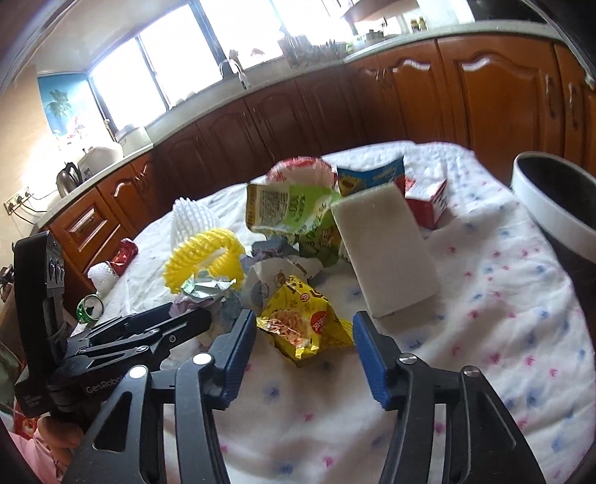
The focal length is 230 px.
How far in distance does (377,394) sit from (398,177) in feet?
0.573

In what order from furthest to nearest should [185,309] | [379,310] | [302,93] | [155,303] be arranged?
1. [302,93]
2. [155,303]
3. [185,309]
4. [379,310]

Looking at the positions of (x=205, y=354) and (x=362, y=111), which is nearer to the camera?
(x=205, y=354)

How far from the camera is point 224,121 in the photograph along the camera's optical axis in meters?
1.239

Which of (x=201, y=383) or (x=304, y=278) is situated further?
(x=304, y=278)

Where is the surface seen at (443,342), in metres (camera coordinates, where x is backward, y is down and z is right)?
(-0.109, 0.051, 0.082)

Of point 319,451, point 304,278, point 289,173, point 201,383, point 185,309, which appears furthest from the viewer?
point 289,173

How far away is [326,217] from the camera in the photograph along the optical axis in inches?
6.96

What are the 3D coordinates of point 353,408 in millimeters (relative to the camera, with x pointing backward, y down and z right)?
(-106, 86, 28)

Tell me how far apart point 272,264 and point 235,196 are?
0.319 m

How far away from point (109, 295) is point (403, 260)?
1.786ft

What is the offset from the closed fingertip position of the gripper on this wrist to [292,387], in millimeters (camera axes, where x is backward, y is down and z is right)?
(-6, 51, -8)

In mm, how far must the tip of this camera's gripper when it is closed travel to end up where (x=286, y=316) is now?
15

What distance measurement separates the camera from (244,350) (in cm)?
9.3

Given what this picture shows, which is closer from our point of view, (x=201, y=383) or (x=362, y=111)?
(x=201, y=383)

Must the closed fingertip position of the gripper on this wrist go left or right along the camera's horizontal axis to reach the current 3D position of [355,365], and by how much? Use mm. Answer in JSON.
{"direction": "right", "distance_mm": 33}

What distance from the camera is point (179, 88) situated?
148.4cm

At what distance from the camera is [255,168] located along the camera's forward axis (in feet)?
4.820

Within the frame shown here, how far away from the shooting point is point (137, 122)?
124.4 centimetres

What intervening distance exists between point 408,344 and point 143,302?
34.9cm

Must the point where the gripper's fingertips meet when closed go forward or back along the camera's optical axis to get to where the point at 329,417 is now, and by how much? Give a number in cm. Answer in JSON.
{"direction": "back", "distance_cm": 2.1}

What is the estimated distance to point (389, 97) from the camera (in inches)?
35.77

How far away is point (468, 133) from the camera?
551 mm

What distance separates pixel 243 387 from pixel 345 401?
0.251 feet

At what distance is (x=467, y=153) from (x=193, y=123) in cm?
151.7

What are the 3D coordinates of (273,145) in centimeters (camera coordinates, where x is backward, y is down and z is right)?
(-139.8, -73.1, -19.8)

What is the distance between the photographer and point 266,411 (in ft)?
0.413
